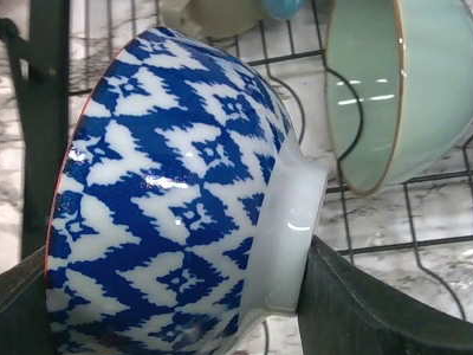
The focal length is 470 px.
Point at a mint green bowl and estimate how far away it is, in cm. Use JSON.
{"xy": [421, 62], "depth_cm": 18.3}
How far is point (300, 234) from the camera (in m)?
0.12
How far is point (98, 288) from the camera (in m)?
0.10
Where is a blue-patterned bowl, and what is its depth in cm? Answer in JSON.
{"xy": [189, 194], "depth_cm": 10.4}
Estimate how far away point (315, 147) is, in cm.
30.4
